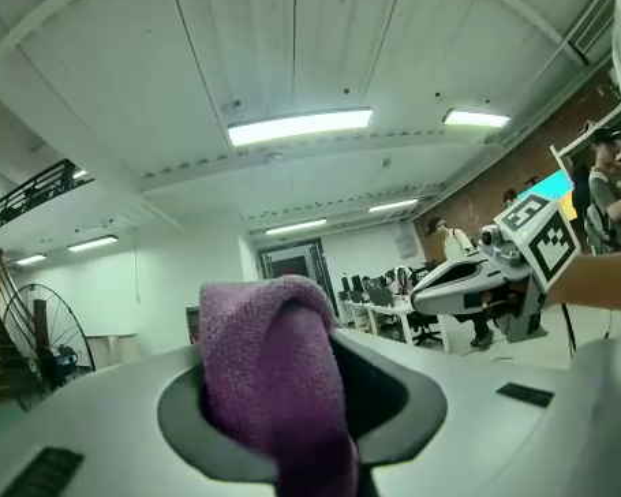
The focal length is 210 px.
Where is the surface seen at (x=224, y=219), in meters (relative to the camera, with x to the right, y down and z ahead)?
(-1.466, -0.487, 3.314)

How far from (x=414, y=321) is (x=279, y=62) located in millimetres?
3390

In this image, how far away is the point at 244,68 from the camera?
1.197m

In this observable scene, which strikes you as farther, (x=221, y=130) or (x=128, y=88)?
(x=221, y=130)

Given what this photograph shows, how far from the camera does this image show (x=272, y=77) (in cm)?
133.5

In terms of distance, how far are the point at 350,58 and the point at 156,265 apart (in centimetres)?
388.9

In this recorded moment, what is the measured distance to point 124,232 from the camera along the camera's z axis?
3003mm

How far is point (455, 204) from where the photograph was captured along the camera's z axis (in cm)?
427.1

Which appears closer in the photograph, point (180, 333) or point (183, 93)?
point (183, 93)

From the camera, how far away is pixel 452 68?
144.1 centimetres

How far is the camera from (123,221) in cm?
276.6

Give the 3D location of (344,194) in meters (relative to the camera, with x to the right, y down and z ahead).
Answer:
(0.696, -1.077, 4.040)

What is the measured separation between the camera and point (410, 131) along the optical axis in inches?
95.35

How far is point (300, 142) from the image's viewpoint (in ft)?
7.374

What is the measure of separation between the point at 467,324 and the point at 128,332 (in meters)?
5.487

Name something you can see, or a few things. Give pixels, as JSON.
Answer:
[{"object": "cloth", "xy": [273, 380]}]

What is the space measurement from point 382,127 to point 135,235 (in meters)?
4.366

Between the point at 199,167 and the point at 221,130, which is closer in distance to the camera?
the point at 221,130
